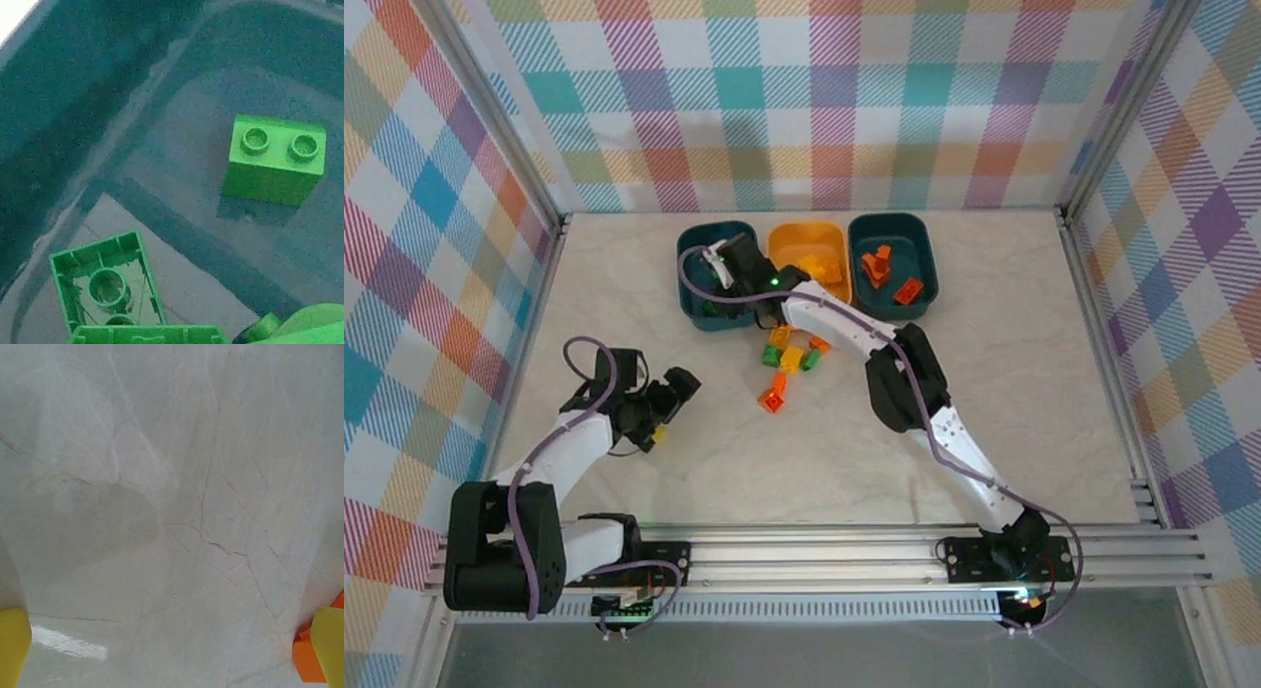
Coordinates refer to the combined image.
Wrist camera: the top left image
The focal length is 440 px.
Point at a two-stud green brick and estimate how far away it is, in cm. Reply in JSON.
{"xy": [276, 160], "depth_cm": 14.7}
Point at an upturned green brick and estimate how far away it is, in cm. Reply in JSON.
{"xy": [108, 284], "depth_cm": 15.0}
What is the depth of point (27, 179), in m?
0.161
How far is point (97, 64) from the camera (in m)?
0.167
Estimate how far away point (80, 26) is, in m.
0.150
